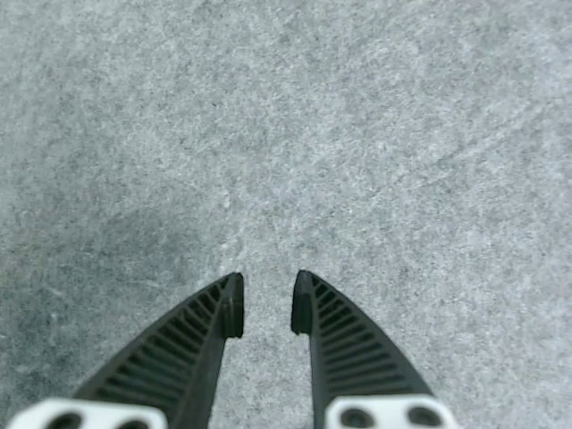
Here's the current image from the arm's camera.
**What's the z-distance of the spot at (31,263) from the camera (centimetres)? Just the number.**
24.8

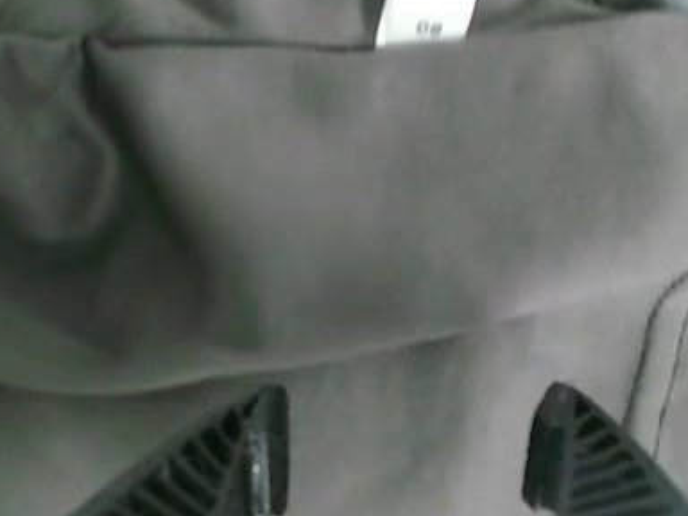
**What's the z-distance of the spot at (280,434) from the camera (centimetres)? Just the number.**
12.4

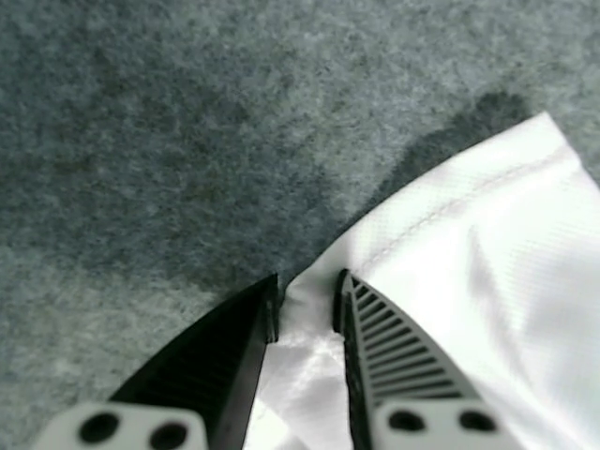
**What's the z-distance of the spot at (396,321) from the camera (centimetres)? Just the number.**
10.3

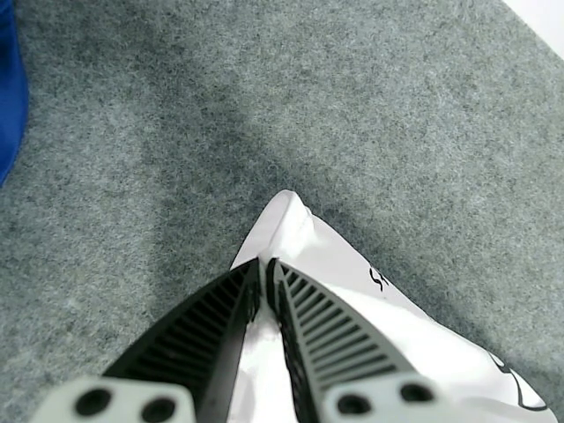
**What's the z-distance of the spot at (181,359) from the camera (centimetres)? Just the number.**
8.7

